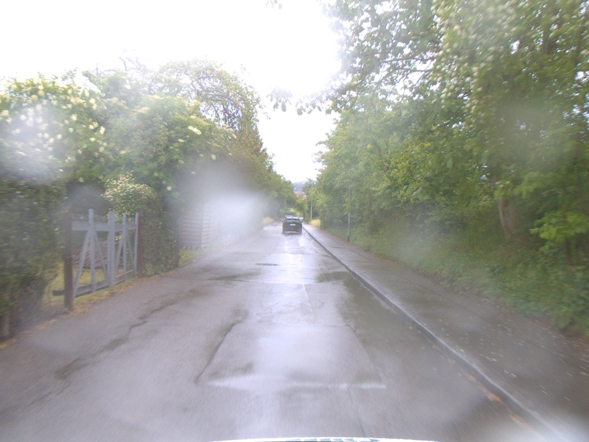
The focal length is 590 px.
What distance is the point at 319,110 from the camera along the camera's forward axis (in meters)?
13.7

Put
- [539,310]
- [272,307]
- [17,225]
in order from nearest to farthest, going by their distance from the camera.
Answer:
[17,225] < [539,310] < [272,307]

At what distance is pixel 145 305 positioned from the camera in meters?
10.0

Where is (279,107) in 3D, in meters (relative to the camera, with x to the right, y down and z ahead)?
(-0.27, -2.00, 10.97)

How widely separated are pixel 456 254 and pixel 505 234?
196 centimetres

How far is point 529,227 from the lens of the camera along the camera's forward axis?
38.3 feet

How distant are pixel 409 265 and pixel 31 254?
12.2 meters

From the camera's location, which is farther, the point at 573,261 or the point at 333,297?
the point at 333,297

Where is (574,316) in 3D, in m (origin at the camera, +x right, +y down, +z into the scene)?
(3.46, 1.13, 7.32)

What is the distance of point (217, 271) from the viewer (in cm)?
1627

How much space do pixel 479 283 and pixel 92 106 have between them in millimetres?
10940

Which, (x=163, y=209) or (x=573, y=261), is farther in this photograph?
(x=163, y=209)

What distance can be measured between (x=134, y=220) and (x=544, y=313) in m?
8.99

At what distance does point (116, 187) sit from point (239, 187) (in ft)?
55.2

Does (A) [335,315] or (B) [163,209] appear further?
(B) [163,209]

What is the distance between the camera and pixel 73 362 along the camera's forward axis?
6.24 meters

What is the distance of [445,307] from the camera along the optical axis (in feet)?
31.9

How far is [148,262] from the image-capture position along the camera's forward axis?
1396cm

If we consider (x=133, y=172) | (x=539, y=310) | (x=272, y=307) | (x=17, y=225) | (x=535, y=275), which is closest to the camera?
(x=17, y=225)

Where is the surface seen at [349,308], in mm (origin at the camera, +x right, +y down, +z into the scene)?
(948, 1452, 10319)

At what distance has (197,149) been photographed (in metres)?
15.2

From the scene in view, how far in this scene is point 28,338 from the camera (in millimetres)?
7230

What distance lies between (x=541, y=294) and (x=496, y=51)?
152 inches
